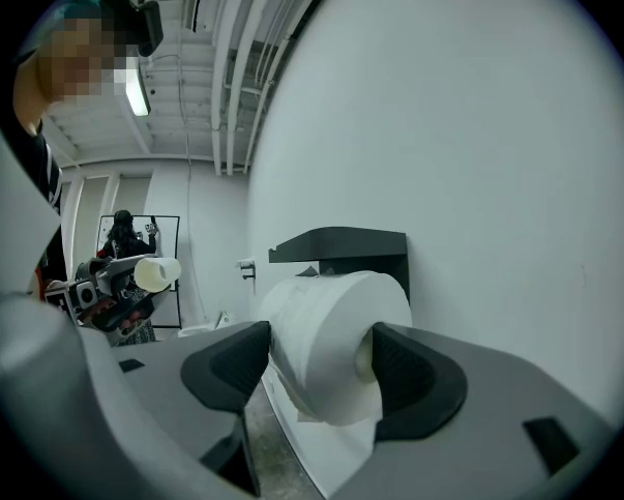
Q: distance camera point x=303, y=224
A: 39.9 cm
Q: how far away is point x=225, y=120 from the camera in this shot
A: 144.8 cm
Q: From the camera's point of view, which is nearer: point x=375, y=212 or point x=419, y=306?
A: Point x=419, y=306
